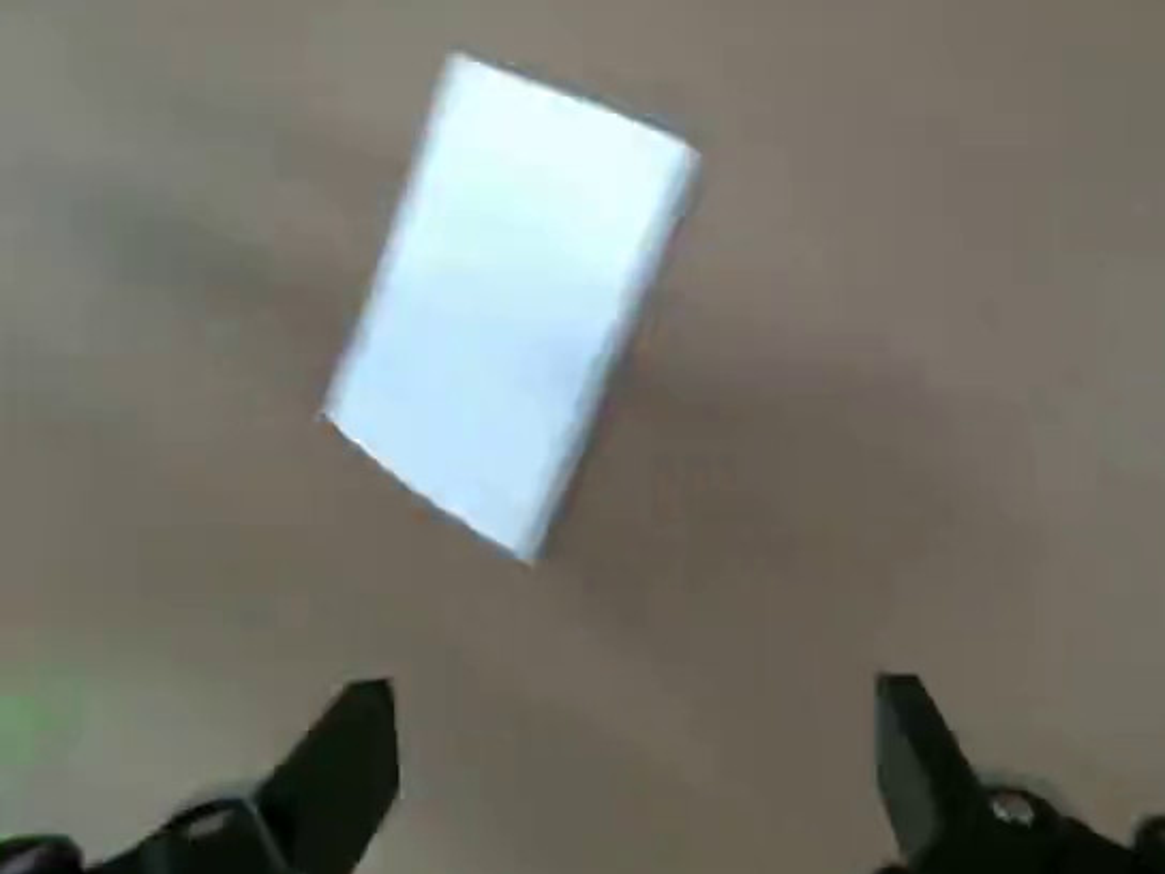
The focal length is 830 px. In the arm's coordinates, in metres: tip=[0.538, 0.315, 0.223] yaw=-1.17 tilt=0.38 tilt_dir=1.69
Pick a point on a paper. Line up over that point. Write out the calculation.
Paper: pixel (517, 300)
Spot straight below the gripper: (852, 510)
Gap right in the image ≈ -0.165 m
Gap up in the image ≈ 0.098 m
Image right, in the arm's axes = (cos(yaw), sin(yaw)) = (cos(-1.17), sin(-1.17)) = (0.390, -0.921)
Image up, in the arm's axes = (-sin(yaw), cos(yaw)) = (0.921, 0.390)
Move = gap right × image right + gap up × image up = -0.165 × (0.390, -0.921) + 0.098 × (0.921, 0.390) = (0.026, 0.190) m
Goal = tip + move = (0.538, 0.315) + (0.026, 0.190) = (0.564, 0.505) m
Length of the move = √(0.026² + 0.190²) = 0.192 m
Lined up already (within 0.02 m)? 0.192 ≥ 0.02, so no
